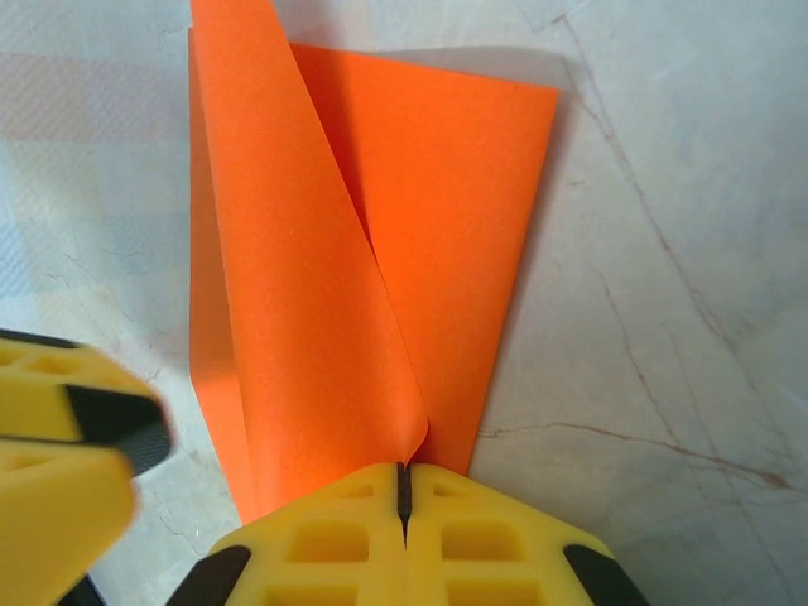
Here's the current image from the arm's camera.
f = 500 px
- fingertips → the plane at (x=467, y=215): 5 centimeters
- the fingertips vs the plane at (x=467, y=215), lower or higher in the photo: lower
